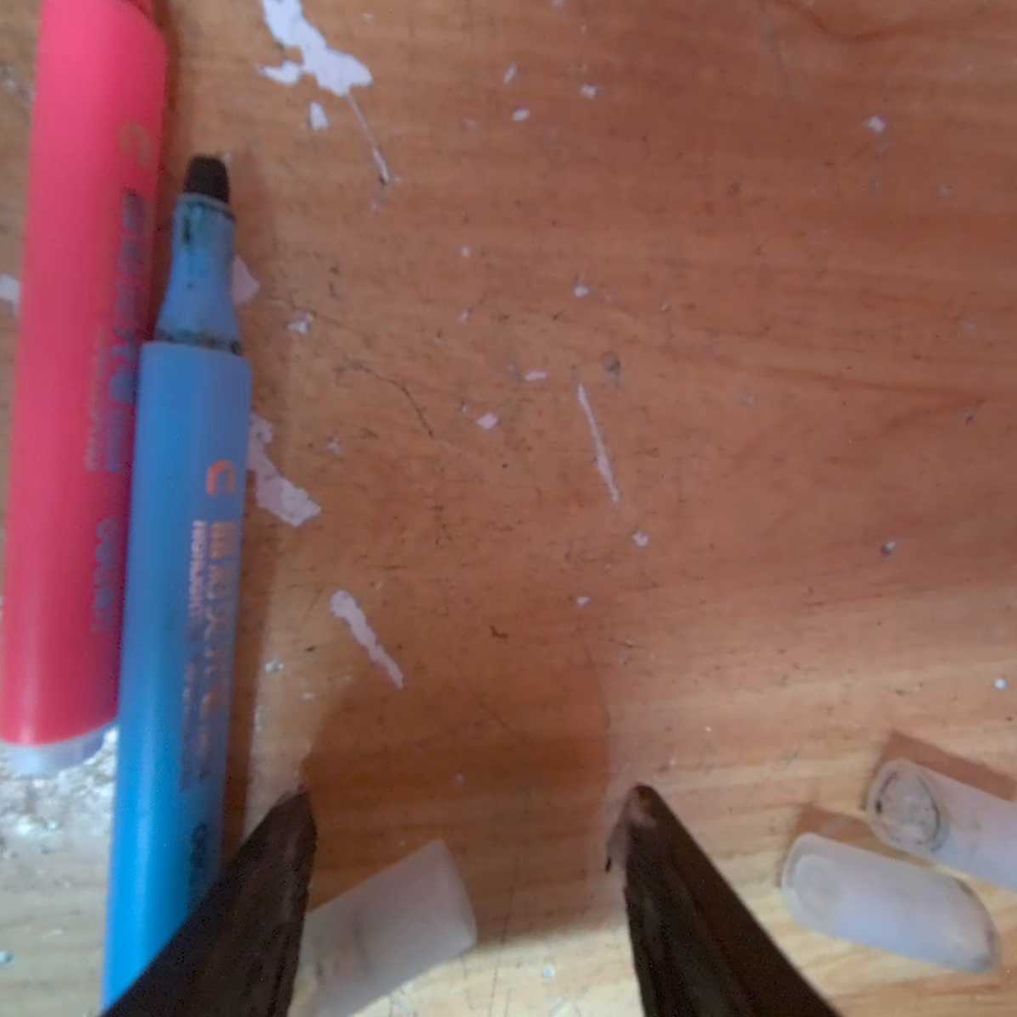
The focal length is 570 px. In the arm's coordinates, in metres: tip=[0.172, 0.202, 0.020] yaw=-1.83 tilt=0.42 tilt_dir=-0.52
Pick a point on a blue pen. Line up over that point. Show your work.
Blue pen: pixel (180, 602)
Spot straight below the gripper: (459, 789)
Gap right in the image ~ -0.041 m
Gap up in the image ~ 0.037 m
Image right, in the arm's axes = (cos(yaw), sin(yaw)) = (cos(-1.83), sin(-1.83)) = (-0.256, -0.967)
Image up, in the arm's axes = (-sin(yaw), cos(yaw)) = (0.967, -0.256)
Move = gap right * image right + gap up * image up = -0.041 * (-0.256, -0.967) + 0.037 * (0.967, -0.256) = (0.046, 0.030) m
Target = tip + move = (0.172, 0.202) + (0.046, 0.030) = (0.218, 0.232) m
Distance to move = sqrt(0.046**2 + 0.030**2) = 0.055 m
Lined up to begin with (within 0.02 m)? 0.055 >= 0.02, so no
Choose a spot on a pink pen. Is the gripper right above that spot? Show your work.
Pink pen: pixel (102, 51)
Spot straight below the gripper: (459, 789)
Gap right in the image ~ -0.049 m
Gap up in the image ~ 0.106 m
Image right, in the arm's axes = (cos(yaw), sin(yaw)) = (cos(-1.83), sin(-1.83)) = (-0.256, -0.967)
Image up, in the arm's axes = (-sin(yaw), cos(yaw)) = (0.967, -0.256)
Move = gap right * image right + gap up * image up = -0.049 * (-0.256, -0.967) + 0.106 * (0.967, -0.256) = (0.115, 0.020) m
Target = tip + move = (0.172, 0.202) + (0.115, 0.020) = (0.287, 0.222) m
Distance to move = sqrt(0.115**2 + 0.020**2) = 0.117 m
Lined up (within 0.02 m)? 0.117 >= 0.02, so no
